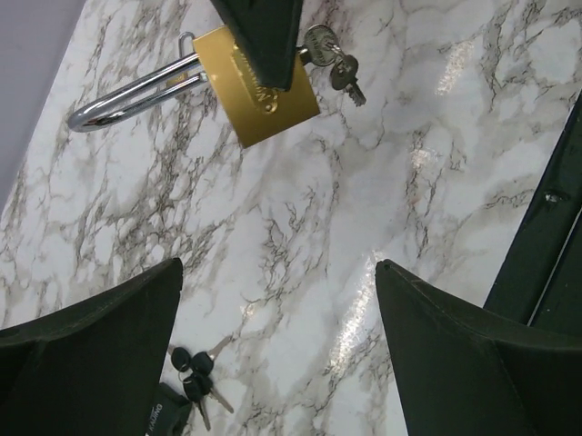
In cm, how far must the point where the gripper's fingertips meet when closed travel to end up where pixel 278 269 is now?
24.5

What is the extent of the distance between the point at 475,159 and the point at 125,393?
333 mm

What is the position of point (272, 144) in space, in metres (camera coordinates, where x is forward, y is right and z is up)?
(0.414, -0.025, 0.090)

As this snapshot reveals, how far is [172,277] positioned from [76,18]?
66.0 cm

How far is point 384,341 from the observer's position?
341 millimetres

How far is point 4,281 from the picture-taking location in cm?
57.5

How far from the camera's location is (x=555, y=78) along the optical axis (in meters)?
0.313

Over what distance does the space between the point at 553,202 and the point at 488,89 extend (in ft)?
0.389

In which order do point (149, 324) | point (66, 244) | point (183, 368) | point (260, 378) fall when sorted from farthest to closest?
point (66, 244) → point (183, 368) → point (260, 378) → point (149, 324)

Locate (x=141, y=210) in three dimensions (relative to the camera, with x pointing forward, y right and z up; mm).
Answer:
(479, -205, 16)

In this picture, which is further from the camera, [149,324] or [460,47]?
[460,47]

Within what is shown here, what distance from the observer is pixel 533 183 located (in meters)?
0.309

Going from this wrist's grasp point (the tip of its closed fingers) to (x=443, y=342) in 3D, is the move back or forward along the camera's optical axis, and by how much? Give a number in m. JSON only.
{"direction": "back", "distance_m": 0.066}

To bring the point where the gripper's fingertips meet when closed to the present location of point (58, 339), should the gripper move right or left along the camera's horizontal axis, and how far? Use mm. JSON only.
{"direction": "left", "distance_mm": 42}

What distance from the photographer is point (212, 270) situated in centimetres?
42.4

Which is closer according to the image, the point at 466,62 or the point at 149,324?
the point at 149,324

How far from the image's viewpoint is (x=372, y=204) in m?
0.361

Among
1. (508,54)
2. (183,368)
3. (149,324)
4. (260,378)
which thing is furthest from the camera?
(183,368)

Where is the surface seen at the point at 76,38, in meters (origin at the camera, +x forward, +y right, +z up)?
(0.580, -0.357, 0.303)

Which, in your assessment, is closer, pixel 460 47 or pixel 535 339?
pixel 535 339

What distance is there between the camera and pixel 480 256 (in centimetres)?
31.8

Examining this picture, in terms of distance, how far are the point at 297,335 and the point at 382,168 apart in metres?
0.194

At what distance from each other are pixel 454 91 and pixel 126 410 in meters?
0.365

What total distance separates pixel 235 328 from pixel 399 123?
0.931ft

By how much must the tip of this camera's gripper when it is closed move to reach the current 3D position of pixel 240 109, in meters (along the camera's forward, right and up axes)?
(0.027, -0.020, 0.075)

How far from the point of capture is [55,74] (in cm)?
59.4

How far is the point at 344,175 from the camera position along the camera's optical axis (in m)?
0.376
